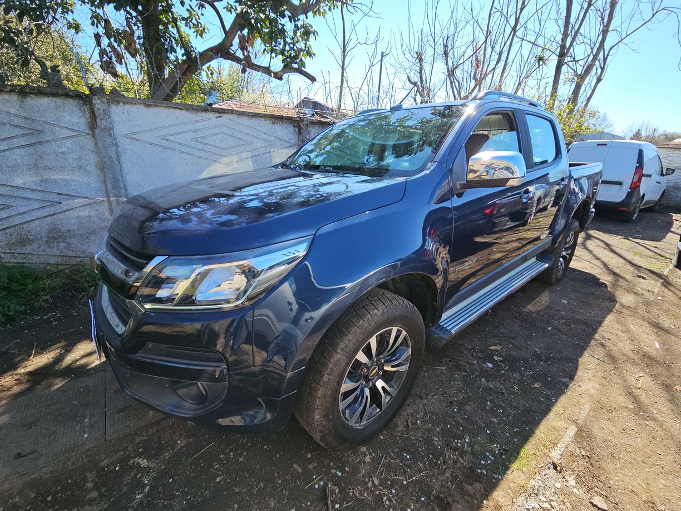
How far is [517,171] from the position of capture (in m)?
1.97

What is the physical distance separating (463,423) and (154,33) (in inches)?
254

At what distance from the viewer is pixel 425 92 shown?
8784 millimetres

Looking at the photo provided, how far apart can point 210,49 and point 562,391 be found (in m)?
7.13

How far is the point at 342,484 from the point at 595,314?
10.7 ft

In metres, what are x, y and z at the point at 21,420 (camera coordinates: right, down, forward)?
(-1.95, 1.01, 1.97)

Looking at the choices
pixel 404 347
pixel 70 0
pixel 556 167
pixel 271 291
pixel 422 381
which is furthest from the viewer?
pixel 70 0

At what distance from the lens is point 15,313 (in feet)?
9.76

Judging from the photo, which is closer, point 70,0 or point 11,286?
point 11,286

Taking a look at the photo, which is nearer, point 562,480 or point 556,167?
point 562,480

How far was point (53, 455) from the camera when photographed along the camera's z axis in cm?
175

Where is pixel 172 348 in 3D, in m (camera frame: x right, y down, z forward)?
(-0.68, 0.38, 1.30)

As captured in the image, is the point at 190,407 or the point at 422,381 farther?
the point at 422,381

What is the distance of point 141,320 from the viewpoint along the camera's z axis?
1.31 meters

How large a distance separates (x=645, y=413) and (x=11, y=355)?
4609 mm

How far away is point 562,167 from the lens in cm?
327

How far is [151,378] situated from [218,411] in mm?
393

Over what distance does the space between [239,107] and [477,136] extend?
11.9 ft

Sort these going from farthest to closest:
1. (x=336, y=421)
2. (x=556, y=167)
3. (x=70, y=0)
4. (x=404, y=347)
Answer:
(x=70, y=0)
(x=556, y=167)
(x=404, y=347)
(x=336, y=421)

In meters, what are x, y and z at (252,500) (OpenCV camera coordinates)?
(-0.42, 1.18, 1.55)

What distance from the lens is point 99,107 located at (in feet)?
11.5

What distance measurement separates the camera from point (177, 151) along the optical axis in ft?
13.4

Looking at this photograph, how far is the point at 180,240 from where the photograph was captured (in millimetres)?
1301
